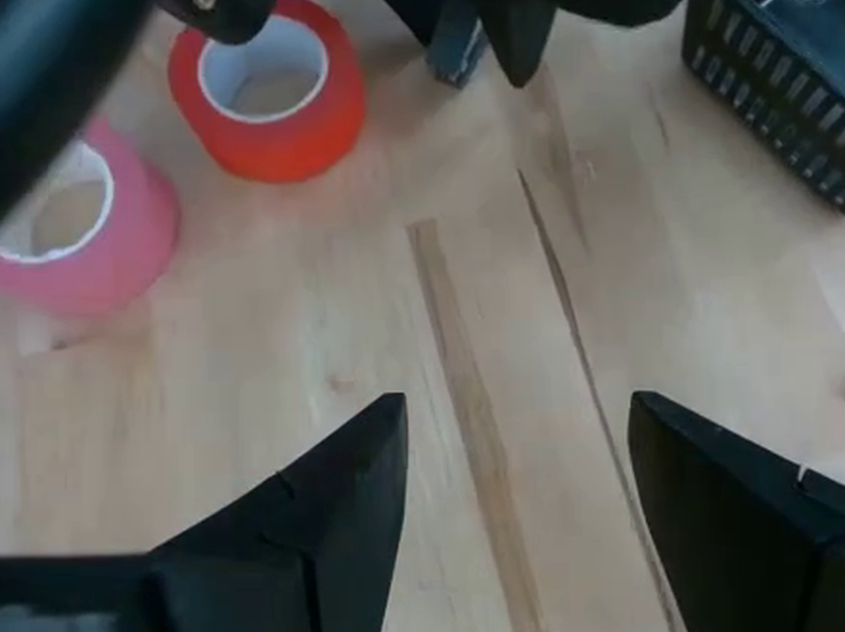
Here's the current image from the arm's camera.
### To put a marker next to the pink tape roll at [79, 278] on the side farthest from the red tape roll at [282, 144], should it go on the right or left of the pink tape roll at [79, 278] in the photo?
Left.

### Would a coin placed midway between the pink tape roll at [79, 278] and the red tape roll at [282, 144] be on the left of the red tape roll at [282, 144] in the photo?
Yes.

